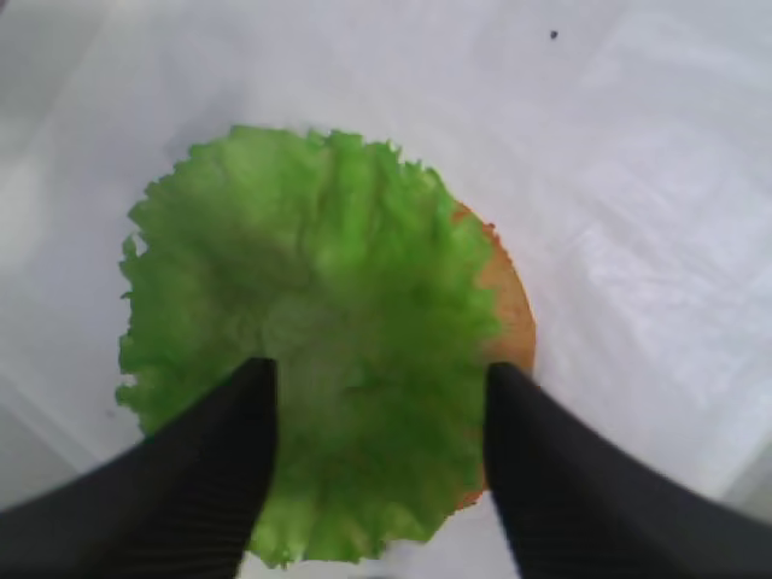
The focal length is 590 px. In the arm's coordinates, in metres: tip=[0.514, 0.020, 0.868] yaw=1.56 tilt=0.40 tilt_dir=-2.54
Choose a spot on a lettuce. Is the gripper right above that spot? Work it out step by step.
Lettuce: at (306, 361)
Going straight down, the gripper lands at: (412, 364)
Gap right in the image ~ -0.028 m
Gap up in the image ~ -0.001 m
Image right, in the arm's axes = (cos(yaw), sin(yaw)) = (cos(1.56), sin(1.56)) = (0.011, 1.000)
Image up, in the arm's axes = (-sin(yaw), cos(yaw)) = (-1.000, 0.011)
Move = gap right * image right + gap up * image up = -0.028 * (0.011, 1.000) + (-0.001) * (-1.000, 0.011) = (0.001, -0.028) m
Target = tip + move = (0.514, 0.020) + (0.001, -0.028) = (0.515, -0.008) m
Length of the move = sqrt(0.001**2 + (-0.028)**2) = 0.028 m
Lined up (within 0.02 m)? 0.028 >= 0.02, so no
